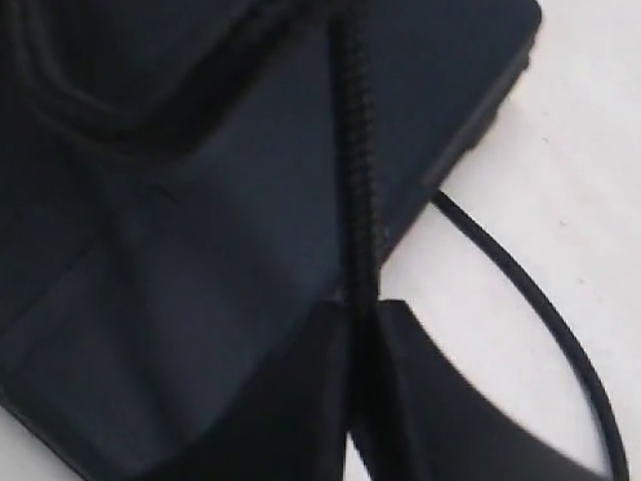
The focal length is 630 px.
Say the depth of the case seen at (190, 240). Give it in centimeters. About 22.8cm.
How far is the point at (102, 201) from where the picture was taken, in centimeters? About 23.0cm.
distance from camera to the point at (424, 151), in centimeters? About 25.1cm.
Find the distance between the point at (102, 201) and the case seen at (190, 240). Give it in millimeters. About 34mm.
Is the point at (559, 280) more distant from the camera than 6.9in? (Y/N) Y.
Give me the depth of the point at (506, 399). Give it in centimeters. About 27.1cm.
